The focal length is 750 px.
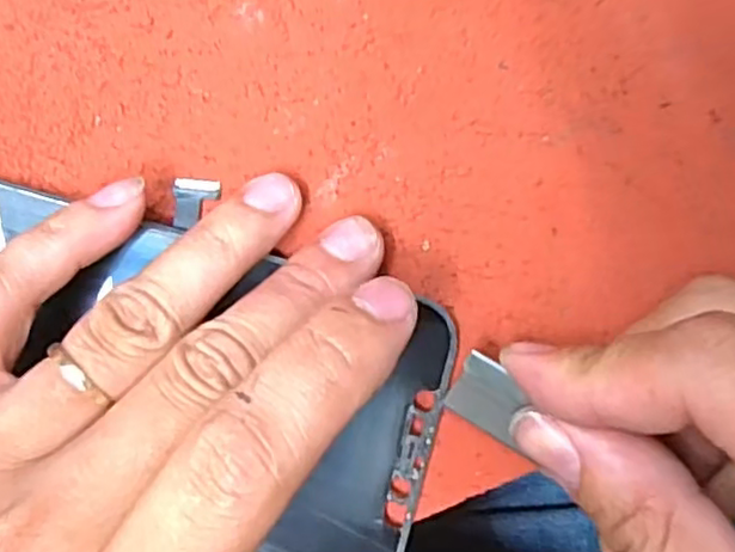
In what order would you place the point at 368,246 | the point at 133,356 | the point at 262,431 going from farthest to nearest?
the point at 368,246, the point at 133,356, the point at 262,431

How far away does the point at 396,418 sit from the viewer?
0.19 metres

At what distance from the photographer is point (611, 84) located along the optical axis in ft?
0.61

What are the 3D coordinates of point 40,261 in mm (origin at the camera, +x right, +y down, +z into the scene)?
(-70, -3, 151)

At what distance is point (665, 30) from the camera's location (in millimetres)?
185

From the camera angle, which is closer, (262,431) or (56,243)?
(262,431)

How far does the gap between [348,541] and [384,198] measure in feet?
0.27

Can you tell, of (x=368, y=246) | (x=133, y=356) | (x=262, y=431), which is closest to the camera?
(x=262, y=431)

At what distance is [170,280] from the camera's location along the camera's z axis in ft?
0.52

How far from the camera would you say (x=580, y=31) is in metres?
0.18

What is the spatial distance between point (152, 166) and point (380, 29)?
6.7 cm

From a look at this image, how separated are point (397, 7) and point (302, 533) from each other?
0.13 metres

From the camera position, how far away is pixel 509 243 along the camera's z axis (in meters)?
0.19

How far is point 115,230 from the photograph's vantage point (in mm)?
162

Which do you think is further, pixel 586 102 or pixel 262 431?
pixel 586 102

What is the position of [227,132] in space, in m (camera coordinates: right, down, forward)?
(-0.035, -0.036, 0.182)

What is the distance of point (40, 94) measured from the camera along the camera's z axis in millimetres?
178

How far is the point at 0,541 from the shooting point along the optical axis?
0.13 meters

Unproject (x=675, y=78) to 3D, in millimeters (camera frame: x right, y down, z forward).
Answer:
(72, -48, 186)

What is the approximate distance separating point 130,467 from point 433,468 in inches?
3.12

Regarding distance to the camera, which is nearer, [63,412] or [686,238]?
[63,412]

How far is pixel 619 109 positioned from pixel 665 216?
0.090ft
